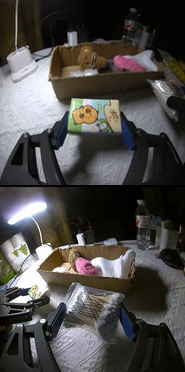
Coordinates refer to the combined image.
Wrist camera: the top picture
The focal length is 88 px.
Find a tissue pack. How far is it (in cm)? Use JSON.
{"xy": [94, 116], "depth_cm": 10.0}
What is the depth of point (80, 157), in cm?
10.7
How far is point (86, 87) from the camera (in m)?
0.15
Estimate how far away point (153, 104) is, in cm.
18.2
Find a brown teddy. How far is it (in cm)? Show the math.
Pixel: (90, 59)
Opposite edges: (77, 57), (105, 57)
Apparent span = 105 − 77 = 28 px
Physical span ≈ 6.8 cm
Depth = focal length × physical span ÷ apparent span = 88 × 6.8 ÷ 28 = 21.4 cm
